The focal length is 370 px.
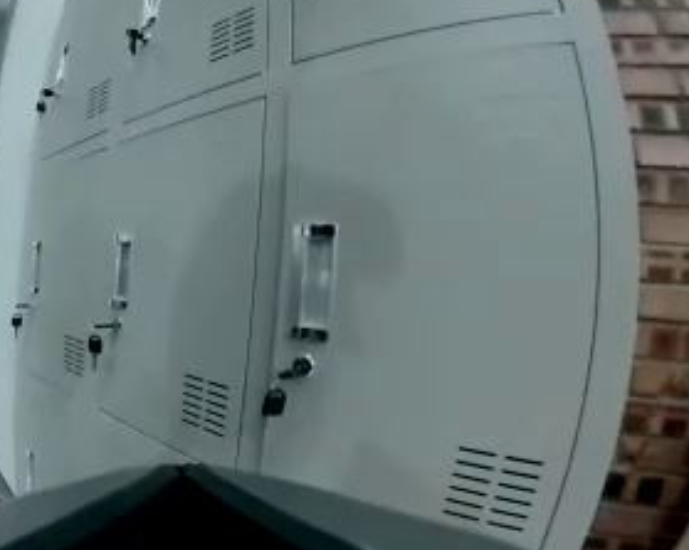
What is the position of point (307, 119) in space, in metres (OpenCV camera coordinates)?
(-0.030, -0.153, 0.361)

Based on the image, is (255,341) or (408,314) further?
(255,341)

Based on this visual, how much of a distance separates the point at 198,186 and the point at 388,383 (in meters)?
0.295

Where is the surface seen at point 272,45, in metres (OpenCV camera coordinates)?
(-0.063, -0.257, 0.380)

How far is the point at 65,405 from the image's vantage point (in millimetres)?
489

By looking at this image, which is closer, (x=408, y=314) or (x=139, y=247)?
(x=408, y=314)

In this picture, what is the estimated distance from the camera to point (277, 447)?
1.140ft

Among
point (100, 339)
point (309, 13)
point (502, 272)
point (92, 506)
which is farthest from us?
point (100, 339)

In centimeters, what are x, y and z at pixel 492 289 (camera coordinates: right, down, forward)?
(11.2, 1.1, 29.7)

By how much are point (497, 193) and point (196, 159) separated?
0.318 metres

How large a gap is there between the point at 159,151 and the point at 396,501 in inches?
18.79

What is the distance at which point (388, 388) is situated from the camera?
31.8 centimetres

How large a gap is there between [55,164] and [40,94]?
0.177m

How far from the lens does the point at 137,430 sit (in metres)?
0.423

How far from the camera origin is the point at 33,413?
0.534 metres

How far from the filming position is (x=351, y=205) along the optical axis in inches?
13.39

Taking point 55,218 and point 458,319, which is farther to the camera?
point 55,218

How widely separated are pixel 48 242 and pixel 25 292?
142 millimetres

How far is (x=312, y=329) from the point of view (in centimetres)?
34.6

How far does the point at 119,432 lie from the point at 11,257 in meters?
0.483

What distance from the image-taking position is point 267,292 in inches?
14.39

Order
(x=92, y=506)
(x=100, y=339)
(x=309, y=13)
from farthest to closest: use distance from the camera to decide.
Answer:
1. (x=100, y=339)
2. (x=309, y=13)
3. (x=92, y=506)

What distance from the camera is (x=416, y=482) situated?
30.3 centimetres
